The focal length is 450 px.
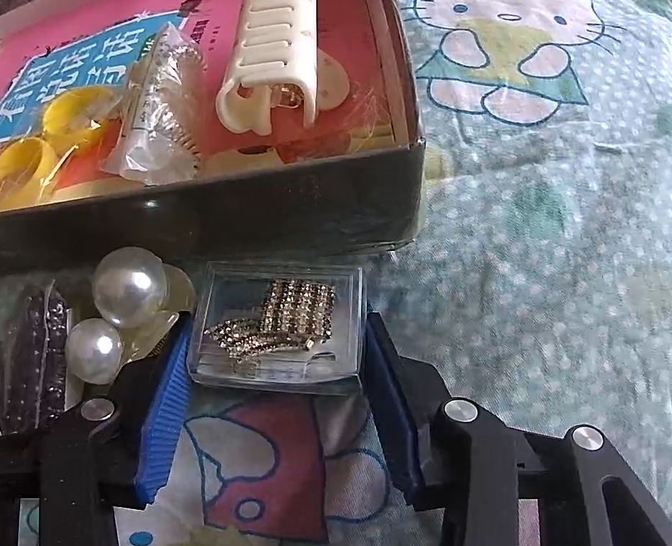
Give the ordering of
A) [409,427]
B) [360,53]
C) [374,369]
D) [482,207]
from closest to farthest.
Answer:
1. [409,427]
2. [374,369]
3. [482,207]
4. [360,53]

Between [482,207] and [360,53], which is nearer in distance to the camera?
[482,207]

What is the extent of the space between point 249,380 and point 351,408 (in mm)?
28

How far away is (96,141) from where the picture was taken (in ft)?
0.490

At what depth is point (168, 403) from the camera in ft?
0.284

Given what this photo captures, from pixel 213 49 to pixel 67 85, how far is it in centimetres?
8.2

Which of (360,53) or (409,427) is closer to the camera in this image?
(409,427)

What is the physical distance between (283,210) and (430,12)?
13.0 centimetres

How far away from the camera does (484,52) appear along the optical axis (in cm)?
15.5

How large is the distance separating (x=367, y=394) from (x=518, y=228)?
2.52 inches

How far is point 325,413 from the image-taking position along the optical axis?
11.6 centimetres

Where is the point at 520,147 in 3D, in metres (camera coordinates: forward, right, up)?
(0.136, 0.063, 0.040)

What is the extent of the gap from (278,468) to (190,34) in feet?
0.618

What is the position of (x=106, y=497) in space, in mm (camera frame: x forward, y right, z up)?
(61, -37, -40)

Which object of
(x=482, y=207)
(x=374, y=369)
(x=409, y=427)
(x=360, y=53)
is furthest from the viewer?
(x=360, y=53)

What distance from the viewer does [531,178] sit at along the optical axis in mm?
130

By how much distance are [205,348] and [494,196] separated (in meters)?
0.095

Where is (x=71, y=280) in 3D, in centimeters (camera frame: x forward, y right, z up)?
(13.9, -9.3, -0.5)

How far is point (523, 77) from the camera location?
0.148 metres

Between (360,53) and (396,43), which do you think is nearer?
(396,43)

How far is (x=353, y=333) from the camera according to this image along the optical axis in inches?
4.36

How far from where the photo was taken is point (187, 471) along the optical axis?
0.114 metres

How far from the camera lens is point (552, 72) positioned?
0.147 metres
